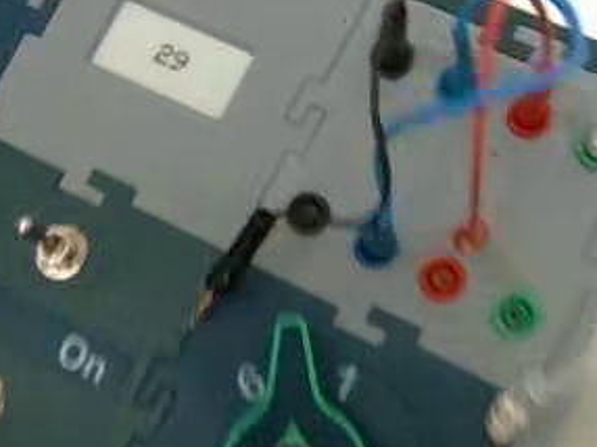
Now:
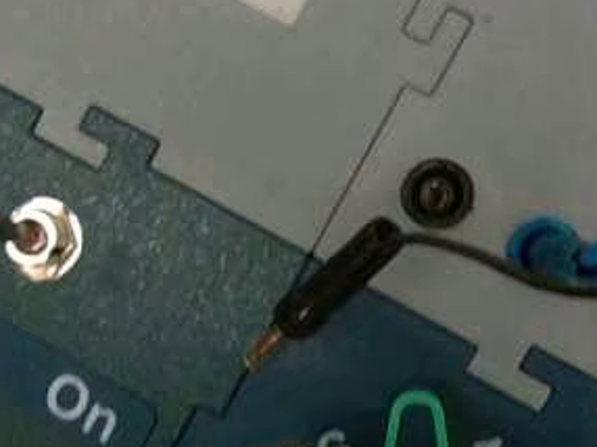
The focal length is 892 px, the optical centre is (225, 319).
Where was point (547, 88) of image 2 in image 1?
[372, 150]
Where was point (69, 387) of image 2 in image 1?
[74, 347]
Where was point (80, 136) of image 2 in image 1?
[87, 188]
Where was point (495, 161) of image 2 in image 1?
[343, 194]
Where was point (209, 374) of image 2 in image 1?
[167, 333]
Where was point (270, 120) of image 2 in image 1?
[205, 174]
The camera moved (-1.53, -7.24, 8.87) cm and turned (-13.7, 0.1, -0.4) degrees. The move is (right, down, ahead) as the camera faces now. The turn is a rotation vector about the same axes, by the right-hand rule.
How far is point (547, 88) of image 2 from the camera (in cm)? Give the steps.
Match in image 1: (372, 150)
Lens distortion: small
Corrected for the turn = (372, 150) rotated by (13.7, -0.1, 0.4) degrees = (384, -85)
Disparity in y = -85 − 88 = -173 px
Pixels from centre = -85 − 319 = -404 px
Depth = (focal length × move down − pixels from centre × move ahead) / disparity = (892 × (-7.24) − (-404) × 8.87) / (-173) = (-6458.08 − (-3583.48)) / (-173) = -2874.6 / (-173) = 16.6 cm
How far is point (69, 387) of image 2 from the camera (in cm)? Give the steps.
Match in image 1: (74, 347)
Lens distortion: small
Corrected for the turn = (74, 347) rotated by (13.7, -0.1, 0.4) degrees = (70, 130)
Disparity in y = 130 − 387 = -257 px
Pixels from centre = 130 − 319 = -189 px
Depth = (focal length × move down − pixels from centre × move ahead) / disparity = (892 × (-7.24) − (-189) × 8.87) / (-257) = (-6458.08 − (-1676.43)) / (-257) = -4781.65 / (-257) = 18.6 cm
